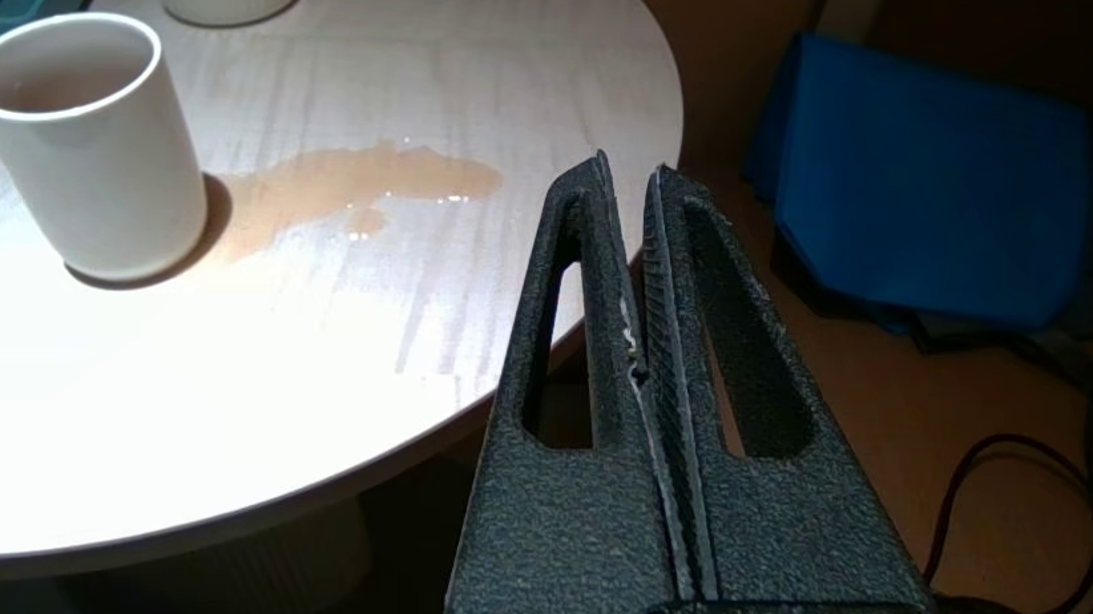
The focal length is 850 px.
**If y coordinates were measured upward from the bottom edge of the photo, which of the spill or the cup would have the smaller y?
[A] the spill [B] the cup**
[A]

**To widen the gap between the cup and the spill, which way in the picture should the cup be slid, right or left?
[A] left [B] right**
[A]

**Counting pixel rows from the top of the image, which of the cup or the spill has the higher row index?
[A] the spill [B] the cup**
[A]

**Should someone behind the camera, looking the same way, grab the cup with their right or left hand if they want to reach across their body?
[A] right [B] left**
[A]

